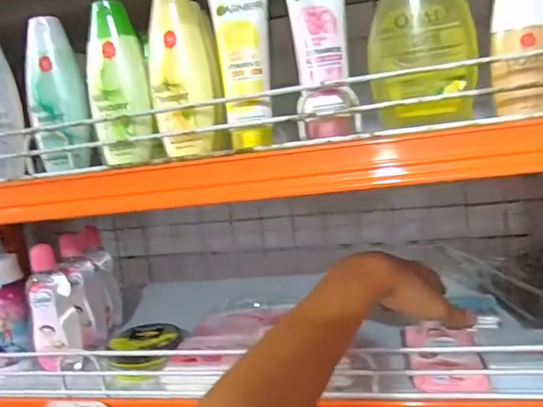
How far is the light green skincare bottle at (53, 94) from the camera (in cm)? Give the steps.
Endpoints: (46, 16), (66, 170)
Real span ≈ 13.4 cm
Apparent span = √((66 - 46)² + (170 - 16)²) = 155 px
Focal length ≈ 480 px
Distance = focal length · real span / apparent span = 480 · 13.4 / 155 = 41.5 cm
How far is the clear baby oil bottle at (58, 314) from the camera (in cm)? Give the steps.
Endpoints: (44, 244), (62, 370)
Real span ≈ 12.9 cm
Apparent span = √((62 - 44)² + (370 - 244)²) = 127 px
Distance = focal length · real span / apparent span = 480 · 12.9 / 127 = 48.8 cm
